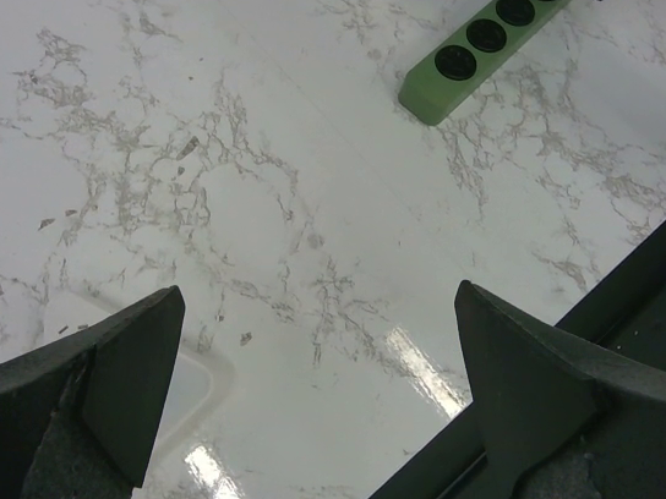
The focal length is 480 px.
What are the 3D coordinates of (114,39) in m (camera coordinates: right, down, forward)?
(-0.200, -0.192, 0.428)

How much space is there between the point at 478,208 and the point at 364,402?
7.27 inches

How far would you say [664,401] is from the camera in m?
0.06

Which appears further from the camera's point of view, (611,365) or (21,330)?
(21,330)

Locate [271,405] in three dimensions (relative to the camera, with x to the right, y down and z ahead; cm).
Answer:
(-4.4, 11.1, 34.3)

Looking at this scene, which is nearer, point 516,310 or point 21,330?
point 516,310

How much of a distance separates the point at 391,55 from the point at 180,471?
38.8 centimetres

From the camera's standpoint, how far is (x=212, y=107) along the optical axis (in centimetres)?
41.4

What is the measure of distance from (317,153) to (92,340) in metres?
0.33

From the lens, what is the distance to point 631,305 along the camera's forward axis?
1.289ft

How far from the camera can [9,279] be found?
35.4 cm

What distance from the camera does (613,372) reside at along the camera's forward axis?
0.268 feet

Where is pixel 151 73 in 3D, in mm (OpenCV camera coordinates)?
(-162, -157, 420)

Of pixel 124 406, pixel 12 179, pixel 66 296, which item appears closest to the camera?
pixel 124 406

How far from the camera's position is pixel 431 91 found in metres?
0.40

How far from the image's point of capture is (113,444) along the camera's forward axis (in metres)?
0.10

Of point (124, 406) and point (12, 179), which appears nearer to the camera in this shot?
point (124, 406)

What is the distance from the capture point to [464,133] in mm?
427

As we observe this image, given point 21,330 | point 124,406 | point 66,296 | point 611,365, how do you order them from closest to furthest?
point 611,365
point 124,406
point 66,296
point 21,330

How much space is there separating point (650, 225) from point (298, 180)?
305mm

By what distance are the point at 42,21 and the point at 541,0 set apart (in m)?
0.47

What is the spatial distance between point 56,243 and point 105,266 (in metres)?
0.04

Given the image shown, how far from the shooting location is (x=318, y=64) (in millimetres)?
437
